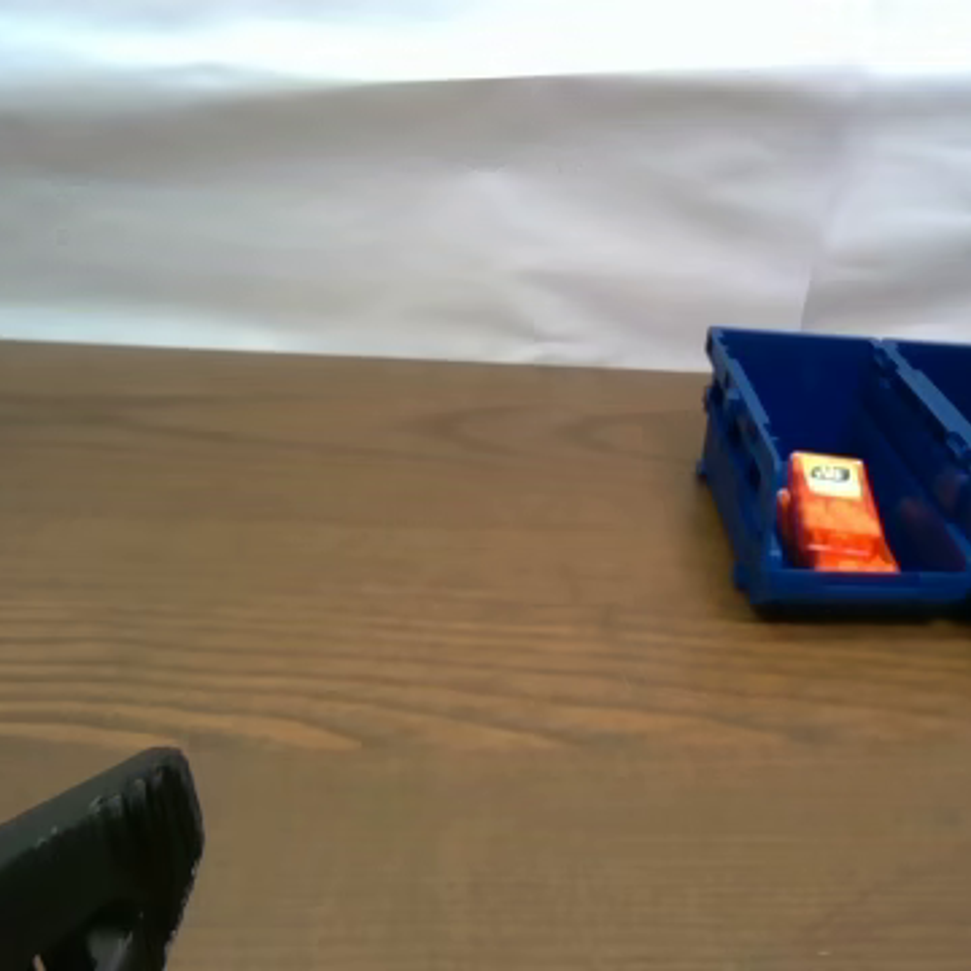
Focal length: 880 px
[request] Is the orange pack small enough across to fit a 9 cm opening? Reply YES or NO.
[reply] YES
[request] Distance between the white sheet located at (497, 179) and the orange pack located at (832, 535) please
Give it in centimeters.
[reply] 32.0
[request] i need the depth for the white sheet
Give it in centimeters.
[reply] 55.4
